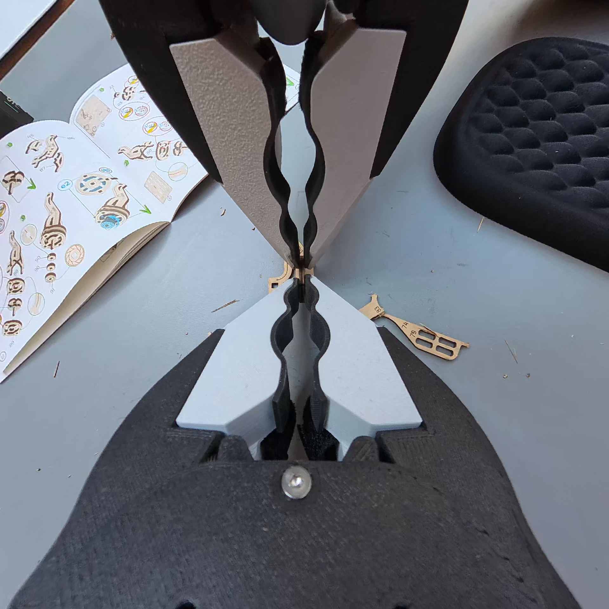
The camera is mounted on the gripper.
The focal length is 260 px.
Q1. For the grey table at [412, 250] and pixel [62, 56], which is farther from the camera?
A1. Pixel [62, 56] lies farther out.

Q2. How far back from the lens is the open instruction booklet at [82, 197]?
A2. I'd say 0.17 m.

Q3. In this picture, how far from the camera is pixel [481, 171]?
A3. It's roughly 0.15 m from the lens.

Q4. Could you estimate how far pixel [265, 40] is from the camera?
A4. The camera is 0.08 m from pixel [265, 40].

